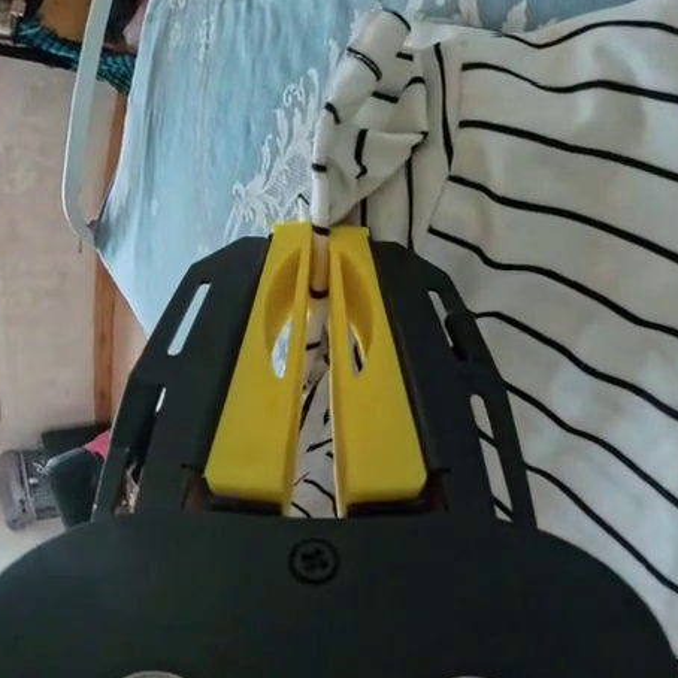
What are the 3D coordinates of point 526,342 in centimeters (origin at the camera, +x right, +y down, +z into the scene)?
(11.5, 0.6, 24.6)

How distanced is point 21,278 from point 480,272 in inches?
190.55

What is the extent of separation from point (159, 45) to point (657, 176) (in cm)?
95.1

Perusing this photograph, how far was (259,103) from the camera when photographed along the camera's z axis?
459mm

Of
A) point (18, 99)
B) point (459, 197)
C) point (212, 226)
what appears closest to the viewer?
point (459, 197)

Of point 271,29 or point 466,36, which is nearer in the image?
point 466,36

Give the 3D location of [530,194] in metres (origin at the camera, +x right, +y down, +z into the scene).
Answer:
(0.112, -0.078, 0.217)

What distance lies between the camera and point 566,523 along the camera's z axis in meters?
0.247

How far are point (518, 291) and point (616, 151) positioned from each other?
0.099 m

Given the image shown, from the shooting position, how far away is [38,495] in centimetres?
468.1

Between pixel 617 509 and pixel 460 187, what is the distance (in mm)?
228

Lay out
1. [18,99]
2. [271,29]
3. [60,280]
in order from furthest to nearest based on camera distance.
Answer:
[60,280] → [18,99] → [271,29]

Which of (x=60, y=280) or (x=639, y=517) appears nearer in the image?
(x=639, y=517)

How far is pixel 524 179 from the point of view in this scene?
0.709ft

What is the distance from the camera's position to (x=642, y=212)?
7.04 inches

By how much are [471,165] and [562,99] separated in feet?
0.226

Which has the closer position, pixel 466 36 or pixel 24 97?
pixel 466 36

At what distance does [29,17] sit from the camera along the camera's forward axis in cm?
172.9

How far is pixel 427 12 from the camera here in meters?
0.270

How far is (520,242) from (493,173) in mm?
44

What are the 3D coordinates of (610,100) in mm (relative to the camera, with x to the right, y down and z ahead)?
(150, -118, 173)

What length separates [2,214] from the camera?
3.152m

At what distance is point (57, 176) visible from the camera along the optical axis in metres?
3.172
